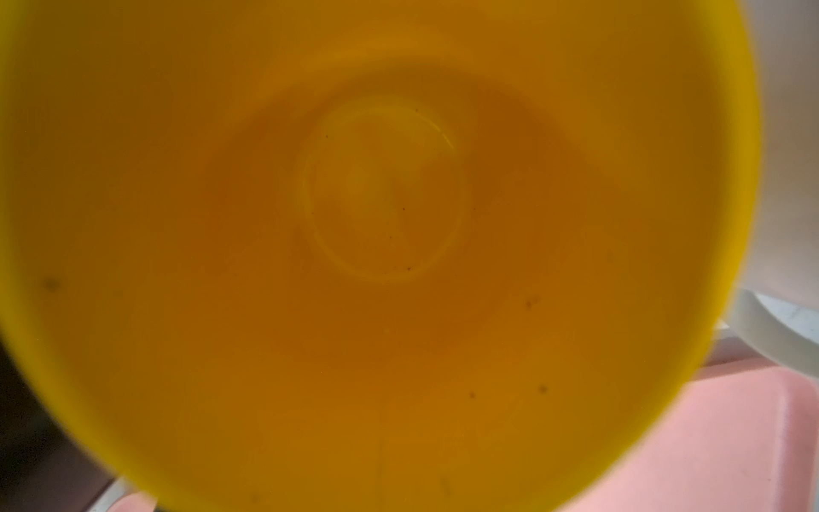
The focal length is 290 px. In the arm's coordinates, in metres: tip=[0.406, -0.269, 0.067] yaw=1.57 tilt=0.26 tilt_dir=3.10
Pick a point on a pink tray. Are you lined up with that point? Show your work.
Pink tray: pixel (726, 455)
Going straight down, the gripper lands at: (399, 332)
Gap right in the image ~ 0.188 m
Gap up in the image ~ -0.075 m
Image right, in the arm's axes = (cos(yaw), sin(yaw)) = (cos(1.57), sin(1.57)) = (0.001, 1.000)
Image up, in the arm's axes = (-sin(yaw), cos(yaw)) = (-1.000, 0.001)
Move = gap right * image right + gap up * image up = 0.188 * (0.001, 1.000) + (-0.075) * (-1.000, 0.001) = (0.075, 0.188) m
Goal = tip + move = (0.406, -0.269) + (0.075, 0.188) = (0.481, -0.081) m
Length of the move = sqrt(0.075**2 + 0.188**2) = 0.202 m
Lined up (within 0.02 m)? 0.202 >= 0.02, so no
